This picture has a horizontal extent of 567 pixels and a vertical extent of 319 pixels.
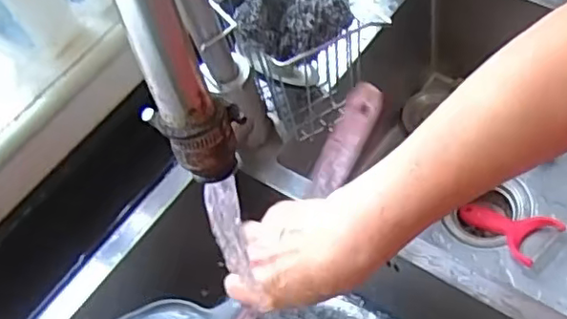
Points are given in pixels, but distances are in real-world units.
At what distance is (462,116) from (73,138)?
0.384 m

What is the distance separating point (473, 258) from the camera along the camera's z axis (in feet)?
2.226

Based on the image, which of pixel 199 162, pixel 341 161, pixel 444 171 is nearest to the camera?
pixel 199 162

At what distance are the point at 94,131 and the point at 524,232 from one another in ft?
1.539

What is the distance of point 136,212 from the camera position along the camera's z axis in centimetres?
60.4

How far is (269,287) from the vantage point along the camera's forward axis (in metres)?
0.423

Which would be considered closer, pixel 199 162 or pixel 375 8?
pixel 199 162

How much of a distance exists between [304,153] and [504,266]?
27.8 cm

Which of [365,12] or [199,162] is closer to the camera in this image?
[199,162]

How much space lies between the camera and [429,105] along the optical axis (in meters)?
0.812

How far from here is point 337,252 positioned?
395mm

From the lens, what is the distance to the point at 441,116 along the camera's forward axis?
1.218 feet

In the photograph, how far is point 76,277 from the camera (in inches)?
23.11

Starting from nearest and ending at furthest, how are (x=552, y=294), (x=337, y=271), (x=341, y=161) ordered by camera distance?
(x=337, y=271), (x=341, y=161), (x=552, y=294)

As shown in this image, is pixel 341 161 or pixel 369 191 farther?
pixel 341 161

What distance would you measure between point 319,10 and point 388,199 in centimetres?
19.1

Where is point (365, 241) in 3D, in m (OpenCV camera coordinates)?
(0.052, 0.052, 0.387)

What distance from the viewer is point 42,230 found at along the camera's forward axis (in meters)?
0.606

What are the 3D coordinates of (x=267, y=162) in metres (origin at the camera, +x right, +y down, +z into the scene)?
(-0.014, 0.004, 0.602)

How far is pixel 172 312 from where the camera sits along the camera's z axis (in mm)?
513

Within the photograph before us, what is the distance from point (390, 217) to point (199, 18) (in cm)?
22.5

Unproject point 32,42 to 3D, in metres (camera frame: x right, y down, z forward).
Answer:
(-0.208, -0.096, 0.571)

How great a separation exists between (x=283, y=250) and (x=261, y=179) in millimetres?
183
